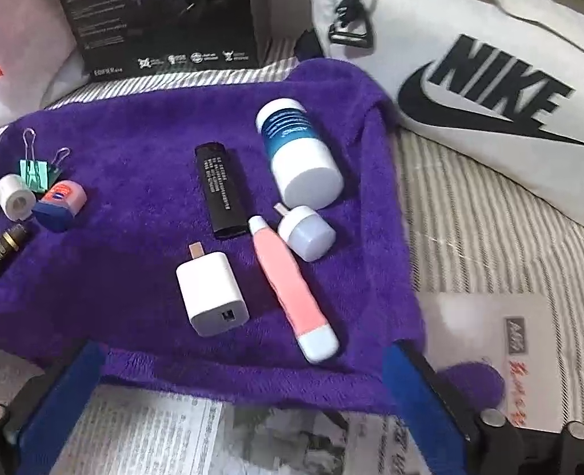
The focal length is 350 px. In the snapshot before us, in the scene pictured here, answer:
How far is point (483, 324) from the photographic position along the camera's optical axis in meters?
0.16

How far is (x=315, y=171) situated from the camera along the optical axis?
0.618ft

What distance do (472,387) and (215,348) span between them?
0.391ft

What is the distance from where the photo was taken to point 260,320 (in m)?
0.17

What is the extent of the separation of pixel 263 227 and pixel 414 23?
16.7 centimetres

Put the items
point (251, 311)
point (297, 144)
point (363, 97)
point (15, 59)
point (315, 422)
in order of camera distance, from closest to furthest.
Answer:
point (315, 422) → point (251, 311) → point (297, 144) → point (363, 97) → point (15, 59)

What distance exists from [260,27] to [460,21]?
216 mm

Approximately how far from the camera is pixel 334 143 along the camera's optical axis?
0.24m

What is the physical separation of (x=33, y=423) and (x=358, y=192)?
0.662ft

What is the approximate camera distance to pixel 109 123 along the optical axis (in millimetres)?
261

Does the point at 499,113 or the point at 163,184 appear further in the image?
the point at 163,184

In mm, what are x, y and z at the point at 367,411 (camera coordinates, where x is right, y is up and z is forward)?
(36, -77, 142)

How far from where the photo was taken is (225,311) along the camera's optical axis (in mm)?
154

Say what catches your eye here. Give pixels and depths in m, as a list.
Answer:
- pink tube [291, 291]: 0.168 m
- small white cap [306, 230]: 0.179 m
- purple towel [134, 173]: 0.240 m
- white charger [212, 293]: 0.152 m
- white Nike bag [494, 42]: 0.168 m
- black stick [219, 190]: 0.210 m

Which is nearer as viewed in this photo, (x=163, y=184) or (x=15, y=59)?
(x=163, y=184)

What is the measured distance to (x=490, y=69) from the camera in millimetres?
179

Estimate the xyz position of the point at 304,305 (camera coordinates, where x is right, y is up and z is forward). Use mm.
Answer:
(6, -32, 163)

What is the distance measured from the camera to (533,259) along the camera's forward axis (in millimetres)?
192
